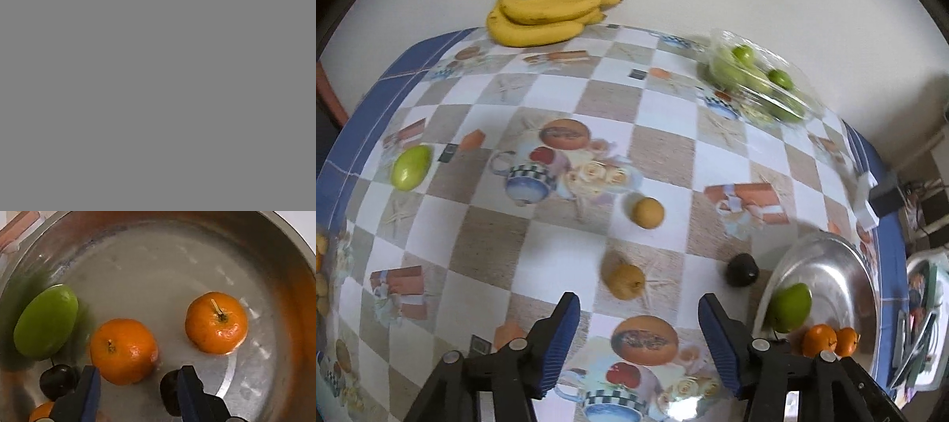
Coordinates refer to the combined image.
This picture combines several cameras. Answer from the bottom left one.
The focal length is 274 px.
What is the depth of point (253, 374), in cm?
15.8
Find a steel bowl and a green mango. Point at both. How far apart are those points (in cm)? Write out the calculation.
Steel bowl: at (294, 247), depth ≈ 14.3 cm
Green mango: at (46, 327), depth ≈ 17.4 cm
Difference across the image ≈ 16.2 cm
Depth difference = 17.4 − 14.3 = 3.1 cm
Total distance = √(difference across the image² + depth difference²) = √(16.2² + 3.1²) = 16.5 cm
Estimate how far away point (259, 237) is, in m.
0.162
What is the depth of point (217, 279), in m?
0.181
